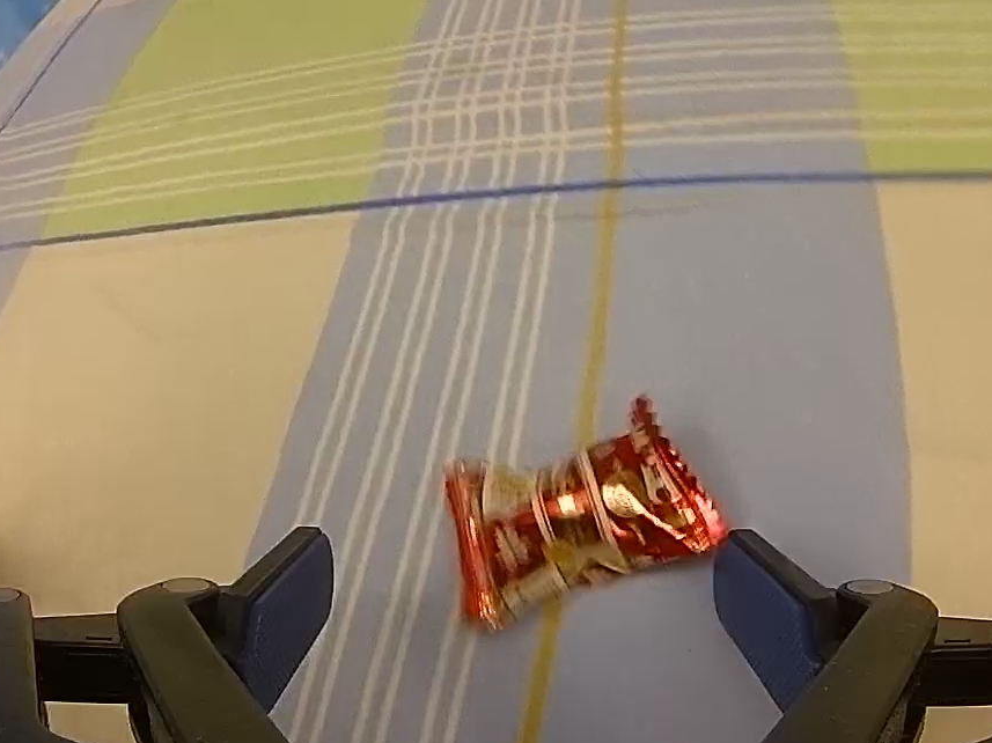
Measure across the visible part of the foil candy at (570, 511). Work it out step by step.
Physical size ≈ 5.0 cm
Endpoints: (456, 553), (690, 469)
Size in the image = sqrt((690 - 456)^2 + (553 - 469)^2) = 249 px
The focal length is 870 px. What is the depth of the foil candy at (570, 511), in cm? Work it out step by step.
Distance = focal length * physical size / size in the image = 870 * 5.0 / 249 = 17.5 cm
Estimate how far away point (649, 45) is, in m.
0.268
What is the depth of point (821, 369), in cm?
18.6
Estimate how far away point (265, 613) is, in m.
0.105
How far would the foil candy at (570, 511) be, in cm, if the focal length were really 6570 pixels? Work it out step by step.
Distance = focal length * physical size / size in the image = 6570 * 5.0 / 249 = 131.9 cm
